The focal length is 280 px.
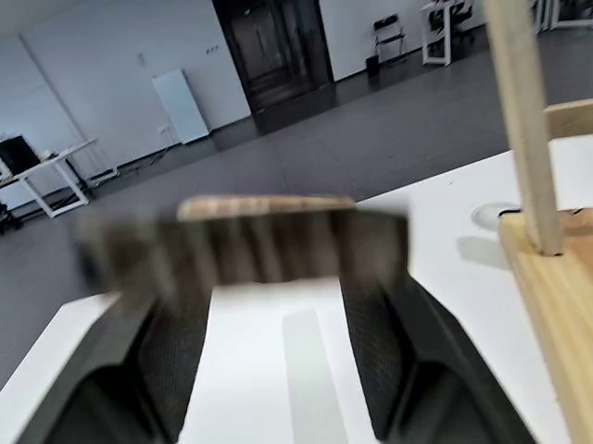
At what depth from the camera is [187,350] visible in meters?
0.073

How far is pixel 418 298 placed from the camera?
2.51 inches

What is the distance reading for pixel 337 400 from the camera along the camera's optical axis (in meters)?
0.252

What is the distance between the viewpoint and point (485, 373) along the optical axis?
0.173 ft

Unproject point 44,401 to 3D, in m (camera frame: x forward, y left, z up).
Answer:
(0.050, 0.044, -0.031)

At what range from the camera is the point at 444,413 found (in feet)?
0.182

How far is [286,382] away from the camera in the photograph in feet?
0.921

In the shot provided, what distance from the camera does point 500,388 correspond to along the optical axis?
51 millimetres

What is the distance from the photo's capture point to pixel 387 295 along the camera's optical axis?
0.064 meters

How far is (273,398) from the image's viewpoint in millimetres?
270
